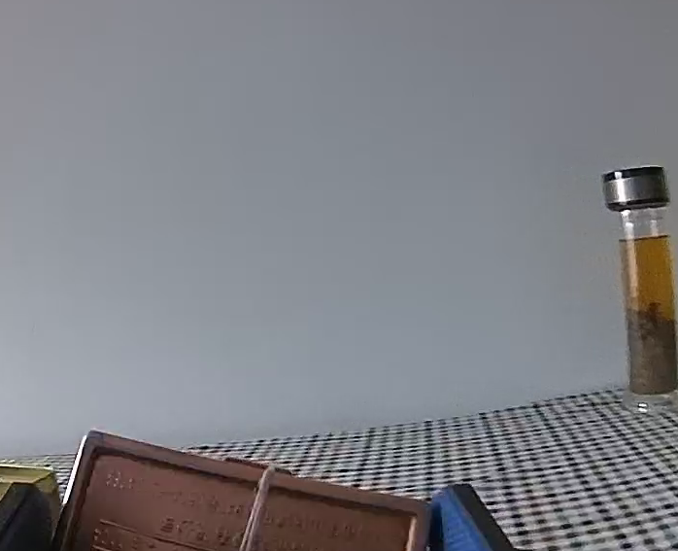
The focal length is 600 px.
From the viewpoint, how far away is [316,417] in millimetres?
592

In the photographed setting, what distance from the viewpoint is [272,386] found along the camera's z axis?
59.5cm

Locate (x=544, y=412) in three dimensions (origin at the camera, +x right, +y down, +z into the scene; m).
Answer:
(0.200, 0.125, 0.537)

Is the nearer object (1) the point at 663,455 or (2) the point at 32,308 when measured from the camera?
(1) the point at 663,455

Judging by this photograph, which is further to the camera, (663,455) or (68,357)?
(68,357)

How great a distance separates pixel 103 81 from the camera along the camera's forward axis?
1.977 feet

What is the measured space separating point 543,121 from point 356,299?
0.27m

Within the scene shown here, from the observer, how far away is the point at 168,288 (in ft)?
1.97

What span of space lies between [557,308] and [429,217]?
159mm

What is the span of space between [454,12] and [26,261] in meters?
0.55

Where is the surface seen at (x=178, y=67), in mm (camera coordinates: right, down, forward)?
(-165, -227, 598)

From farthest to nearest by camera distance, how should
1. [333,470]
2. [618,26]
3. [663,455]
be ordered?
[618,26], [333,470], [663,455]

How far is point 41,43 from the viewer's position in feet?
1.99

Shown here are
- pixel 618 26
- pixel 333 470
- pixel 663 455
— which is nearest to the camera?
pixel 663 455

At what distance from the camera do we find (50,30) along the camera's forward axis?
0.61 metres

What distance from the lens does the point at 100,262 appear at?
0.60 m

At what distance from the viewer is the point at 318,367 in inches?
23.30

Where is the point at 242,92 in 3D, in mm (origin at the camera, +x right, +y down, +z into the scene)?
(-95, -191, 594)

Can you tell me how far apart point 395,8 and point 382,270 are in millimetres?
278

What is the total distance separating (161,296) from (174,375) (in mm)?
84

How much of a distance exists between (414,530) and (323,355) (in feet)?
1.60

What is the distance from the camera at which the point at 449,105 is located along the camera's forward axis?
0.58m

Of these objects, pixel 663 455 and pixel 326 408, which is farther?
pixel 326 408
